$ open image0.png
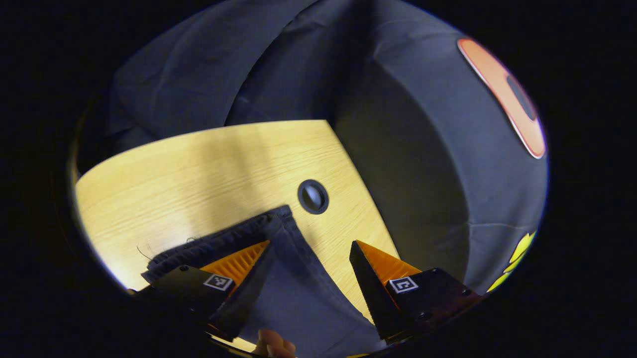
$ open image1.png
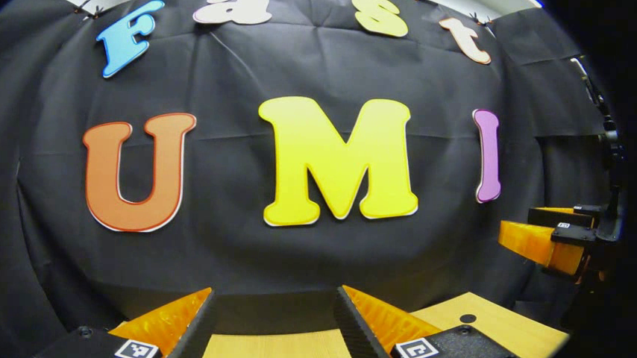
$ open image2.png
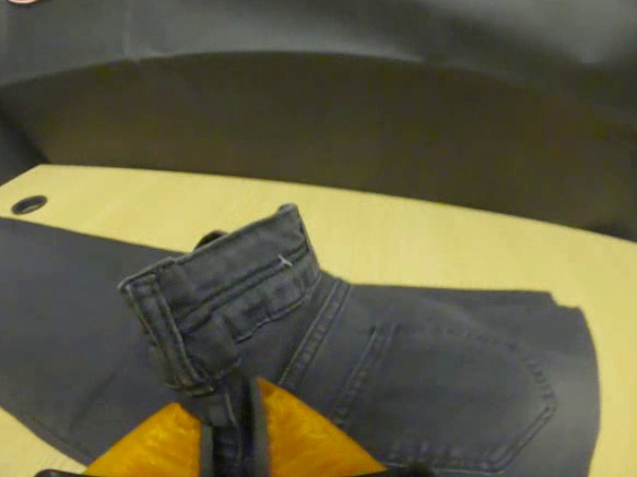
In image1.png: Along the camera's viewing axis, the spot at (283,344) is 43.1 cm out.
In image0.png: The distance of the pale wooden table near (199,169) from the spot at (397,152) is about 26.2 cm.
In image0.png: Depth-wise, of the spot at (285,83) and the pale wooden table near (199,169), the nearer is the pale wooden table near (199,169).
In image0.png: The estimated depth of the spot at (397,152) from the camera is 21.1 cm.
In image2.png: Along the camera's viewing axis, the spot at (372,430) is 15.3 cm out.
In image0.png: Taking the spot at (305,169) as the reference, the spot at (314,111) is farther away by 6.4 cm.
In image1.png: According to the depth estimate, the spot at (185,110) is 40.2 cm from the camera.
